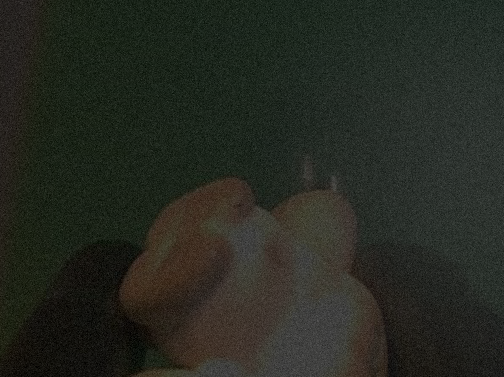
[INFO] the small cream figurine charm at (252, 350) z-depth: 76 mm.
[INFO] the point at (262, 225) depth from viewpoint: 80 mm.
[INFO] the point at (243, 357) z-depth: 76 mm.
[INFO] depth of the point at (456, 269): 89 mm.
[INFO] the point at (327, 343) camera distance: 76 mm.
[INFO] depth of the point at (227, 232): 77 mm.
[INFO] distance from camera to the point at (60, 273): 87 mm.
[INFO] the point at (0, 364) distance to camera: 69 mm.
